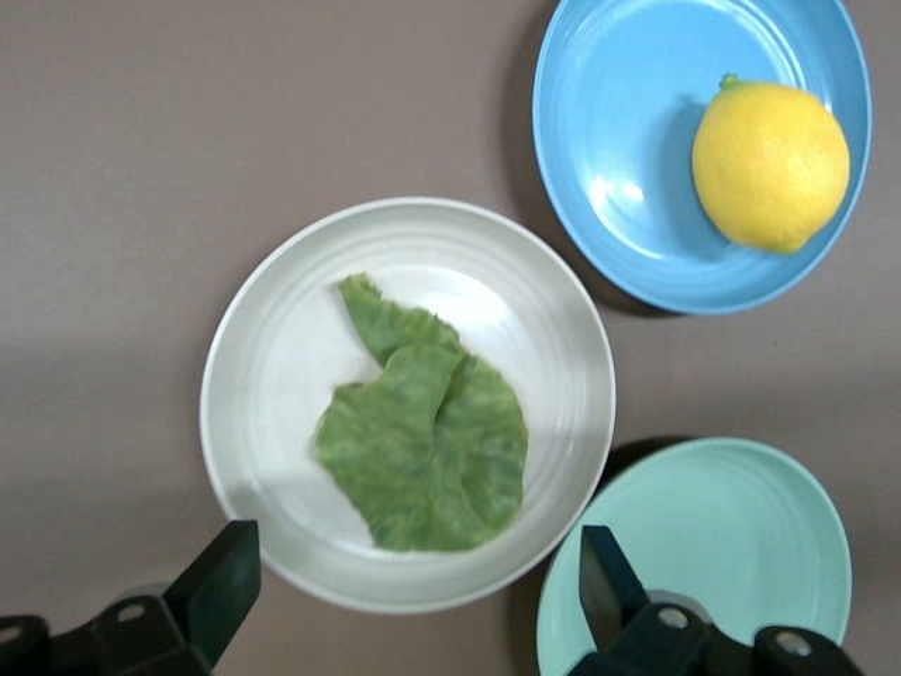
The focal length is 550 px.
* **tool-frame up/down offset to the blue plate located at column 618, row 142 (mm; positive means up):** +157
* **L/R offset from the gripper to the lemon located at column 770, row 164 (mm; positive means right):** +157
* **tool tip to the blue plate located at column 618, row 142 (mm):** 231
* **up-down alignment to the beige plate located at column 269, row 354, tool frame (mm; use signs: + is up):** +50
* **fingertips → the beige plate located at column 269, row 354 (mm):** 126
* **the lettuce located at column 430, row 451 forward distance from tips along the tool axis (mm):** 105
